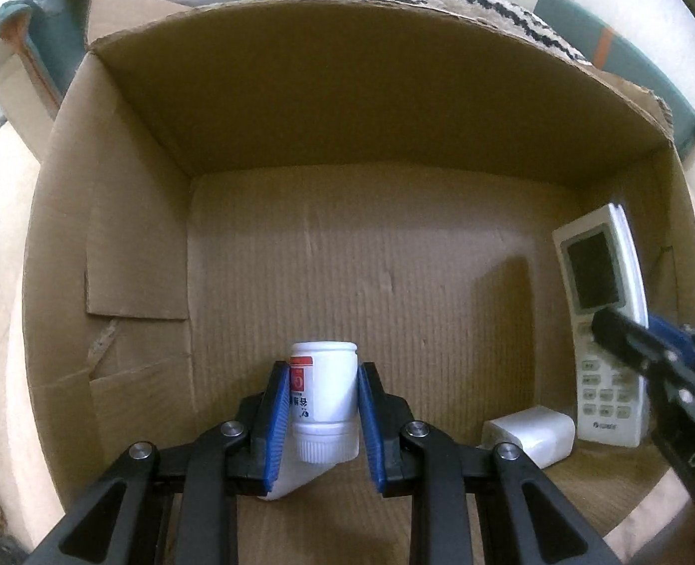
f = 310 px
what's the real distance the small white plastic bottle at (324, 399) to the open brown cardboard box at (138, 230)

94 millimetres

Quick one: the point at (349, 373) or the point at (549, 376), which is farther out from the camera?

The point at (549, 376)

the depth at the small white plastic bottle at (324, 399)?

105 millimetres

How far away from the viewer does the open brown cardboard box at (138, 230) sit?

94 millimetres

